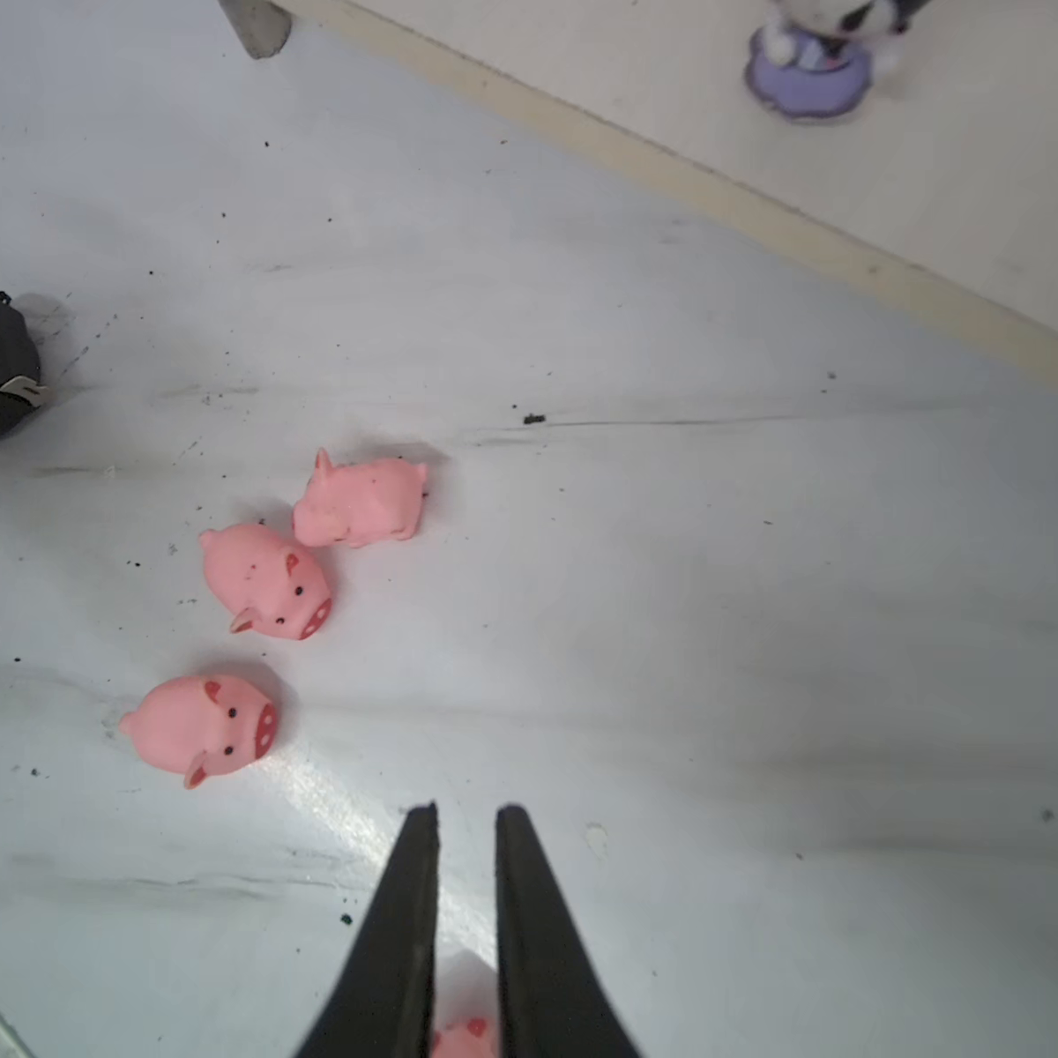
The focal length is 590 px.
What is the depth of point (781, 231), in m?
0.159
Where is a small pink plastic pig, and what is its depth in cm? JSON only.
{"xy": [361, 504], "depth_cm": 19.9}
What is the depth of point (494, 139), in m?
0.247
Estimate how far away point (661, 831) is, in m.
0.189
